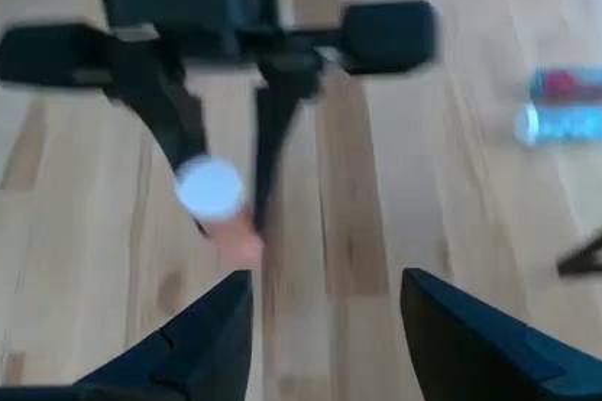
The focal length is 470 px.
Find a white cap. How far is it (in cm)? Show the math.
Position in the image: (209, 187)
Edges: (194, 157), (225, 219)
Size in the image = sqrt((225 - 194)^2 + (219 - 157)^2) = 69 px
True size ≈ 2.9 cm
Distance from the camera = focal length * true size / size in the image = 470 * 2.9 / 69 = 19.8 cm
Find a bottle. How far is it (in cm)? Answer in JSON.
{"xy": [572, 122], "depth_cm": 35.2}
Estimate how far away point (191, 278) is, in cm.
33.3
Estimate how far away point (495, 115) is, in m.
0.37
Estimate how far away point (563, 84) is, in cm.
36.0
